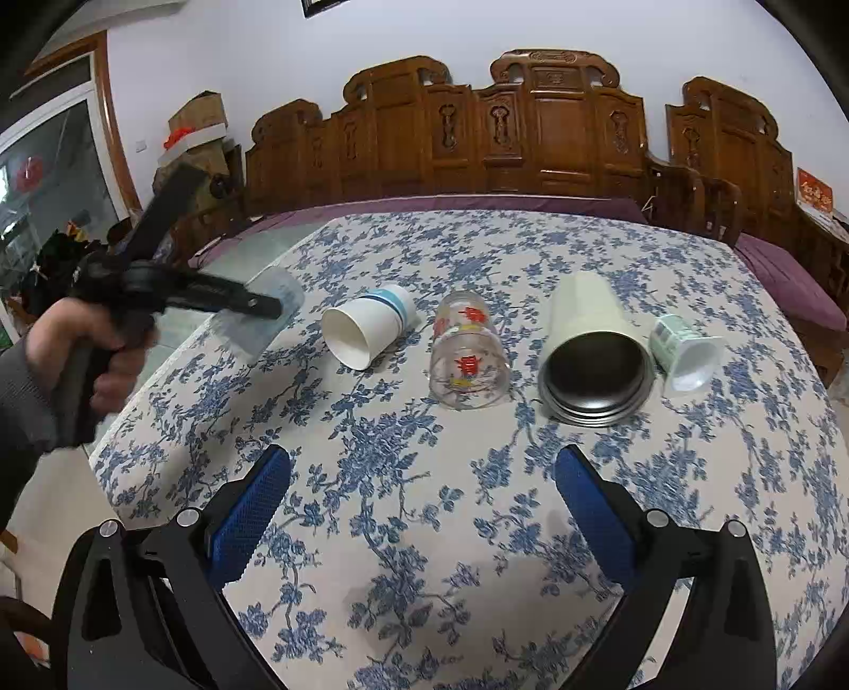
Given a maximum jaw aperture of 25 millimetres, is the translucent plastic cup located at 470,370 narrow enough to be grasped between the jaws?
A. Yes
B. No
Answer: B.
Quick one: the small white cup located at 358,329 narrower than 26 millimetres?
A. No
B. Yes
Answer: A.
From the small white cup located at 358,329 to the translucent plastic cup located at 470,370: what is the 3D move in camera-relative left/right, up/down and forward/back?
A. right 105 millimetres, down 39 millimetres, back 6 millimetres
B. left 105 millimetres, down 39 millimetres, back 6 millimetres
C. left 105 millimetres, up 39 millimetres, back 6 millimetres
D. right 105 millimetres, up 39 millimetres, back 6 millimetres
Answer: A.
